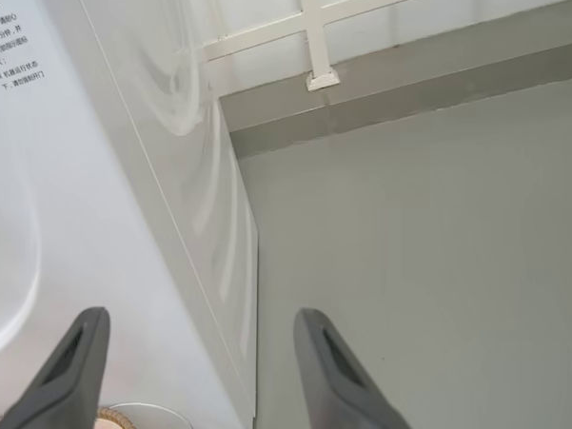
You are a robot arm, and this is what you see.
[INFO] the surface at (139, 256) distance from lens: 33 centimeters
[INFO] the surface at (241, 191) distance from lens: 70 centimeters
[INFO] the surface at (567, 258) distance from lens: 64 centimeters
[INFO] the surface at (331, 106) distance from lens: 101 centimeters
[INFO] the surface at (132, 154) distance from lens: 31 centimeters
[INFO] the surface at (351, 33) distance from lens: 112 centimeters
